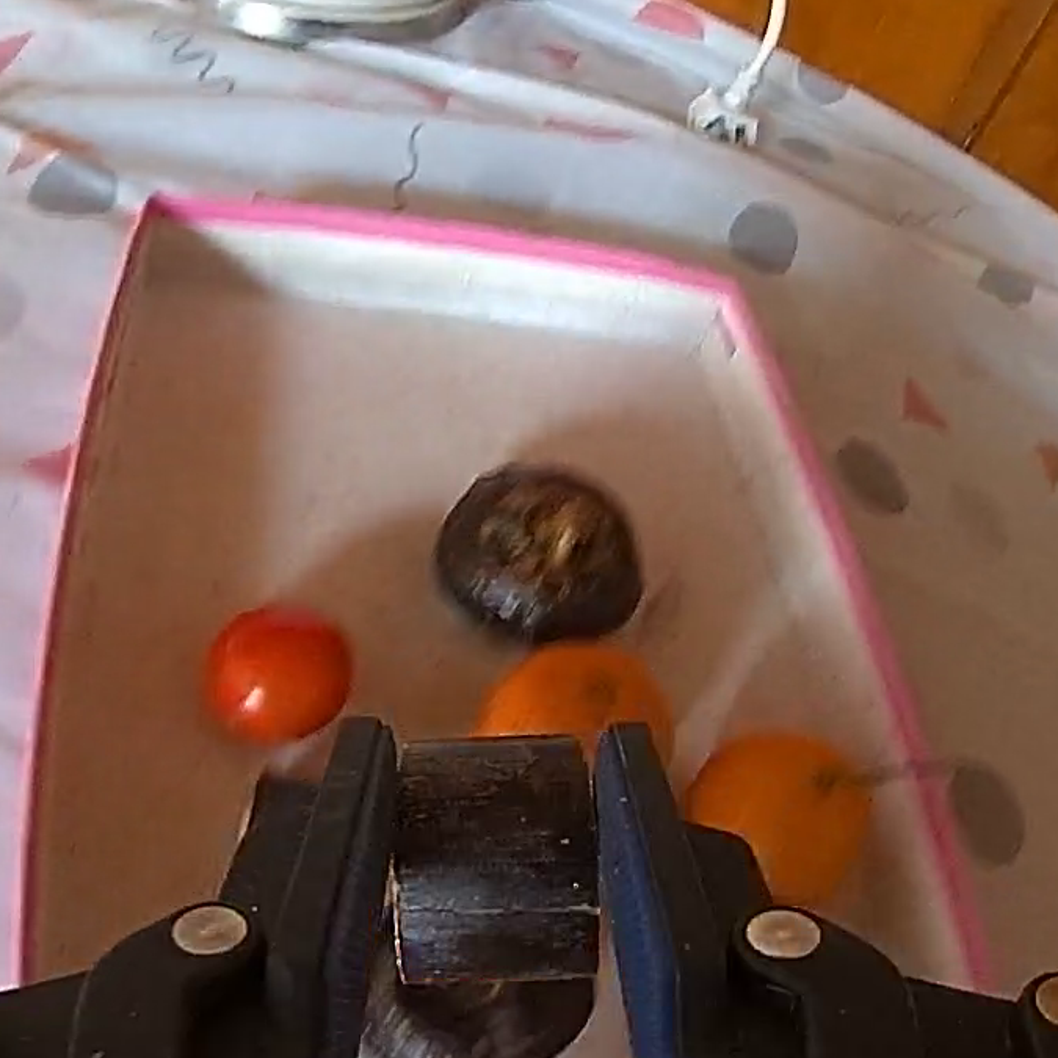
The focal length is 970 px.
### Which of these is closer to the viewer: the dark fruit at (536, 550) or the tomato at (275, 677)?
the tomato

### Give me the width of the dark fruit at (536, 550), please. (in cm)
approximately 4.8 centimeters

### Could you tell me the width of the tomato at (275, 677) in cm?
approximately 3.0 centimeters

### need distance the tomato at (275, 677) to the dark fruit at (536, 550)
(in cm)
approximately 6.6 centimeters

